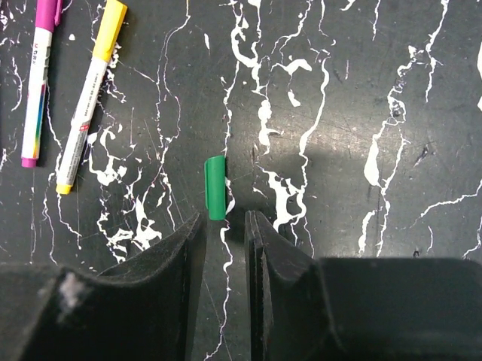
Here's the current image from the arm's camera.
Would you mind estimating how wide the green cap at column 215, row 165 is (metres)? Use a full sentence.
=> The green cap at column 215, row 165 has a width of 0.013 metres.
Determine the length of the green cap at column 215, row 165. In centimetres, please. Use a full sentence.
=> The longest visible dimension of the green cap at column 215, row 165 is 4.1 centimetres.
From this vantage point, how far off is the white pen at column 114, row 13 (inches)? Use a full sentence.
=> Seen from the camera, the white pen at column 114, row 13 lies at a depth of 7.6 inches.
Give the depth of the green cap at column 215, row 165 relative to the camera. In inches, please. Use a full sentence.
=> The camera sees the green cap at column 215, row 165 at a depth of 7.4 inches.
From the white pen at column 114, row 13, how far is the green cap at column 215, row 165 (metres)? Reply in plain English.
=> Straight-line distance, the white pen at column 114, row 13 to the green cap at column 215, row 165: 0.121 metres.
